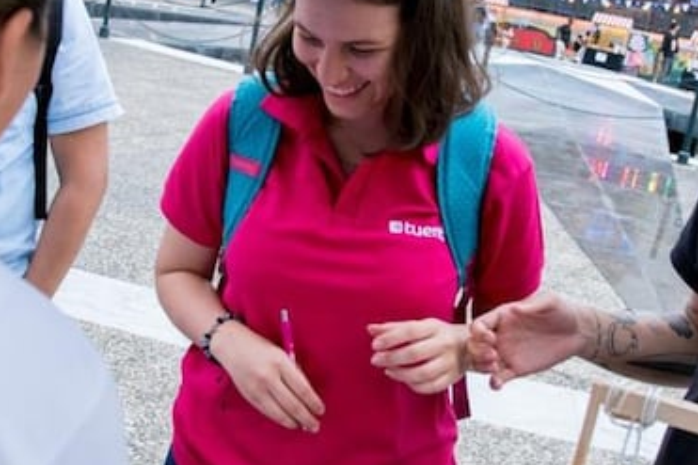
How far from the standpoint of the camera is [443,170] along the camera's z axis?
5.56 feet

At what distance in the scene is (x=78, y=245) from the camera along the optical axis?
2.41 m

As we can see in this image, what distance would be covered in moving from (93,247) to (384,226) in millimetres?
4200

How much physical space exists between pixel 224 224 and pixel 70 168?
0.66 meters

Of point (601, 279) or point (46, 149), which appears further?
point (601, 279)

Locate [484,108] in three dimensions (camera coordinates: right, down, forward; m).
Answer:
(0.22, -0.21, 1.80)

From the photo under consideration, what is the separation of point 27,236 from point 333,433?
983 mm

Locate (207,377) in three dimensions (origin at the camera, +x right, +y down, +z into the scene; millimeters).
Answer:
(-230, 235, 1759)

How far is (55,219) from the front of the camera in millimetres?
2323

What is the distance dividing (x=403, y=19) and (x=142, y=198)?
5.24 meters

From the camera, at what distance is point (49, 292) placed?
247cm

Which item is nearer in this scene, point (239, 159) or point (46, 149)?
point (239, 159)

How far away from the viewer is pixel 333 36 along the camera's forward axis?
161 cm

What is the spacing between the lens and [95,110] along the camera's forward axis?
2.23m

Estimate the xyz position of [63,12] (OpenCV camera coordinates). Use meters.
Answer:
(-0.57, -0.44, 2.13)

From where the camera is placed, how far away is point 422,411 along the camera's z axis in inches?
67.6

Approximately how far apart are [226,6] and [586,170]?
1436cm

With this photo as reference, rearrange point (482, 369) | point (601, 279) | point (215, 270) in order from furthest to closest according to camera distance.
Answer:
point (601, 279) → point (215, 270) → point (482, 369)

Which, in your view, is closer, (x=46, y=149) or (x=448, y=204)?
(x=448, y=204)

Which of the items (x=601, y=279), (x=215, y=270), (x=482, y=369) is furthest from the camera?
(x=601, y=279)

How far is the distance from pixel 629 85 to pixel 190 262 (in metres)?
16.9

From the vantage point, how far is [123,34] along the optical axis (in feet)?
44.8

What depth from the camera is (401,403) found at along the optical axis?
1683 millimetres
